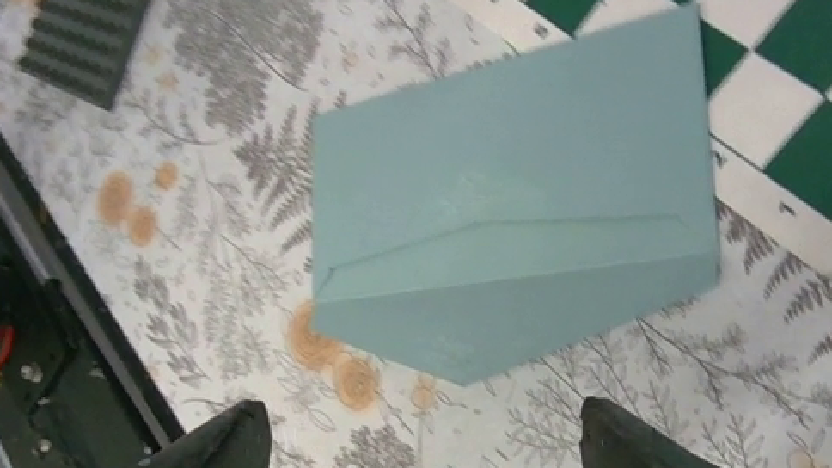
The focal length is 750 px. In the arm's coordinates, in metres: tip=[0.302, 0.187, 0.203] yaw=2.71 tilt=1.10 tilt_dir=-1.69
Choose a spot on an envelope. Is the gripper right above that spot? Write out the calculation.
Envelope: pixel (514, 178)
Going straight down, the gripper lands at: (670, 418)
Gap right in the picture: about -0.067 m
Gap up in the picture: about 0.118 m
Picture right, in the arm's axes = (cos(yaw), sin(yaw)) = (cos(2.71), sin(2.71)) = (-0.908, 0.418)
Picture up, in the arm's axes = (-sin(yaw), cos(yaw)) = (-0.418, -0.908)
Move = gap right * picture right + gap up * picture up = -0.067 * (-0.908, 0.418) + 0.118 * (-0.418, -0.908) = (0.012, -0.135) m
Target = tip + move = (0.302, 0.187) + (0.012, -0.135) = (0.314, 0.052) m
Length of the move = sqrt(0.012^2 + (-0.135)^2) = 0.136 m
Lined up (within 0.02 m)? 0.136 >= 0.02, so no
